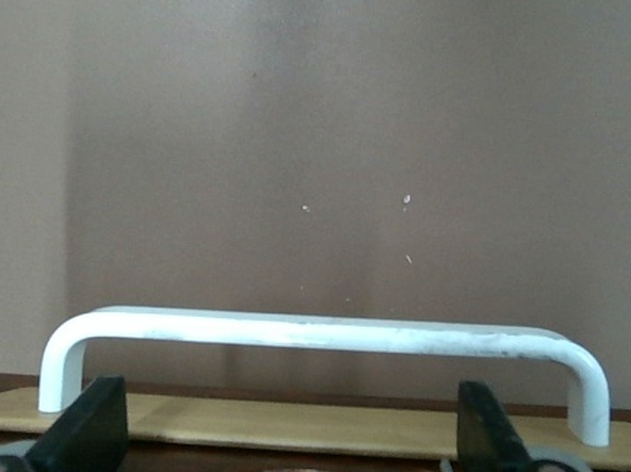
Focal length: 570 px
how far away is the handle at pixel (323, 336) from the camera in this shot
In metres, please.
about 0.18 m
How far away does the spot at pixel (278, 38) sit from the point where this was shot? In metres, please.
about 0.30 m
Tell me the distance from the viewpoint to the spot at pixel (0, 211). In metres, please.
about 0.32 m
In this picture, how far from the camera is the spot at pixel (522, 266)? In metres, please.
about 0.30 m
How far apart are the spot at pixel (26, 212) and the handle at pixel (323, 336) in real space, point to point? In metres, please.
about 0.22 m
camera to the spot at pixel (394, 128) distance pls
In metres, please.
about 0.30 m
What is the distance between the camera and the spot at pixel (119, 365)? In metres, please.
about 0.33 m
